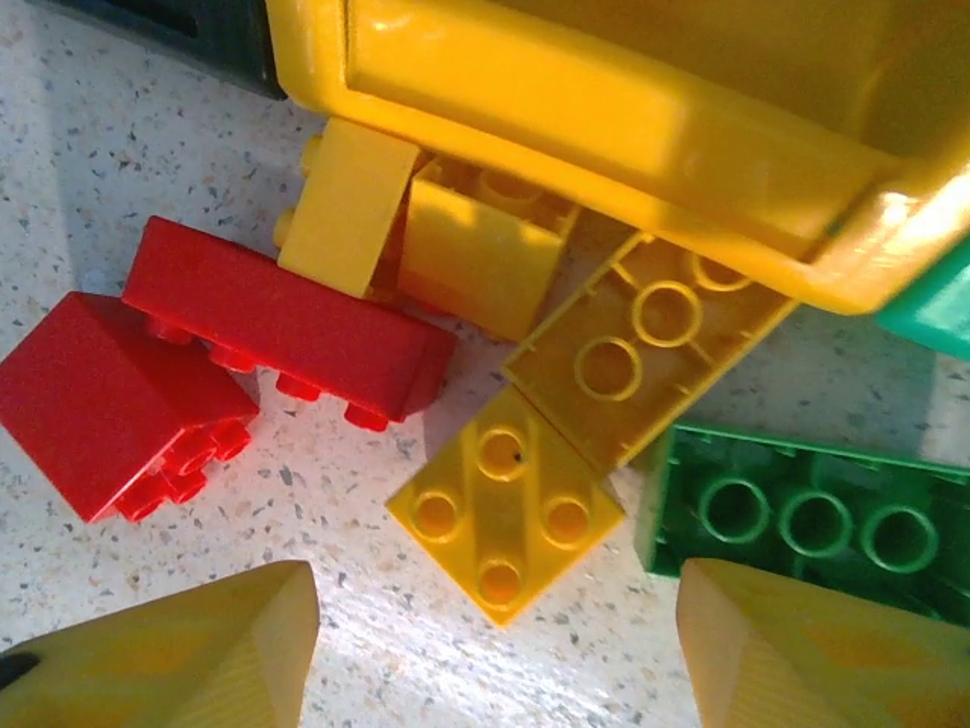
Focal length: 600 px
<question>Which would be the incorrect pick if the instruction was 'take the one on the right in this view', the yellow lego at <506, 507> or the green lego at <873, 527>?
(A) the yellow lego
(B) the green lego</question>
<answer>(A) the yellow lego</answer>
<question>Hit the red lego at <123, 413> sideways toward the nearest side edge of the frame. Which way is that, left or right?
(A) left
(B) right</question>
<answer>(A) left</answer>
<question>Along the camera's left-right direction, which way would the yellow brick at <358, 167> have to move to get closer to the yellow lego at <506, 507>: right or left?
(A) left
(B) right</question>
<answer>(B) right</answer>
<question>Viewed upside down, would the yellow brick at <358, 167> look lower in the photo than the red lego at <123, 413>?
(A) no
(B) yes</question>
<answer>(B) yes</answer>
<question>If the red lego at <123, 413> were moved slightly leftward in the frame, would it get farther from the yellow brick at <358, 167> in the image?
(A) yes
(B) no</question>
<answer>(A) yes</answer>
